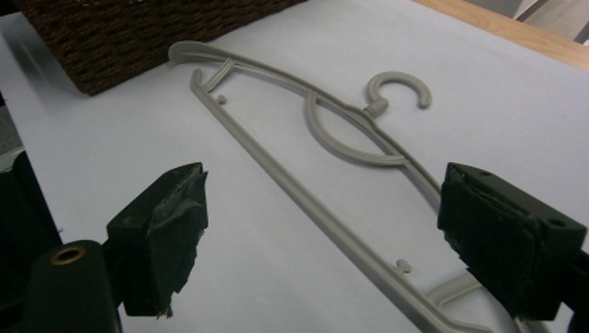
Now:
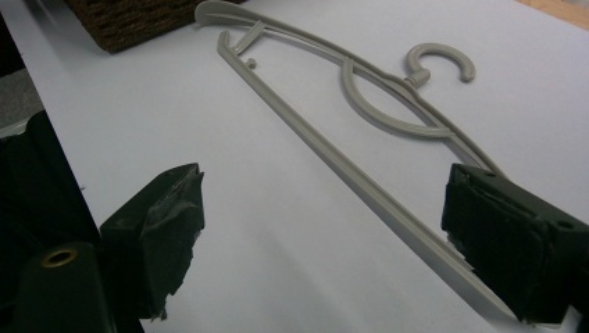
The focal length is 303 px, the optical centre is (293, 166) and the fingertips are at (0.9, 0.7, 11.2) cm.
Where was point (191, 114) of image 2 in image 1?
[164, 152]
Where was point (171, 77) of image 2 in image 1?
[146, 116]
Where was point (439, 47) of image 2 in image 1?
[398, 75]
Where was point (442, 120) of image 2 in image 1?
[397, 147]
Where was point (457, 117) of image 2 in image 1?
[414, 144]
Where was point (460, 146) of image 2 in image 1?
[414, 173]
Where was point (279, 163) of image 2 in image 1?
[245, 196]
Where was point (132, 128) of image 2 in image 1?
[108, 168]
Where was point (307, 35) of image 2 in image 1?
[273, 69]
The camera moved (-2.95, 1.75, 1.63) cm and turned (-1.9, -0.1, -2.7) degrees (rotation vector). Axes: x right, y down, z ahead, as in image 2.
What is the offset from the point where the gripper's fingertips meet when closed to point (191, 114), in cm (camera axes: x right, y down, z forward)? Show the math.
In image 1: (164, 152)
Lens distortion: small
Corrected for the turn = (164, 152) rotated by (1.9, 0.1, 2.7) degrees = (165, 136)
Disparity in x = 165 - 191 = -26 px
Pixels from centre = 165 - 293 = -128 px
Depth = (focal length * move right - pixels from centre * move ahead) / disparity = (303 * (-2.95) - (-128) * 1.63) / (-26) = (-893.85 - (-208.64)) / (-26) = -685.21 / (-26) = 26.4 cm
Right of the camera = (x - centre x) * depth / focal length = (191 - 293) * 26.4 / 303 = -8.9 cm
Down from the camera = (y - centre y) * depth / focal length = (114 - 166) * 26.4 / 303 = -4.5 cm
Offset = (right, down, depth) - fingertips = (-8.9, -4.5, 26.4) - (0.9, 0.7, 11.2) = (-9.8, -5.2, 15.2) cm
Is that point where the fingertips would close? no
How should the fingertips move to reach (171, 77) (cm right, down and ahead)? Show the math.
In image 1: (146, 116)
Lens distortion: small
Corrected for the turn = (146, 116) rotated by (1.9, 0.1, 2.7) degrees = (148, 99)
Disparity in x = 148 - 171 = -23 px
Pixels from centre = 148 - 293 = -145 px
Depth = (focal length * move right - pixels from centre * move ahead) / disparity = (303 * (-2.95) - (-145) * 1.63) / (-23) = (-893.85 - (-236.35)) / (-23) = -657.5 / (-23) = 28.6 cm
Right of the camera = (x - centre x) * depth / focal length = (171 - 293) * 28.6 / 303 = -11.5 cm
Down from the camera = (y - centre y) * depth / focal length = (77 - 166) * 28.6 / 303 = -8.4 cm
Offset = (right, down, depth) - fingertips = (-11.5, -8.4, 28.6) - (0.9, 0.7, 11.2) = (-12.4, -9.1, 17.4) cm
Is that point where the fingertips would close? no
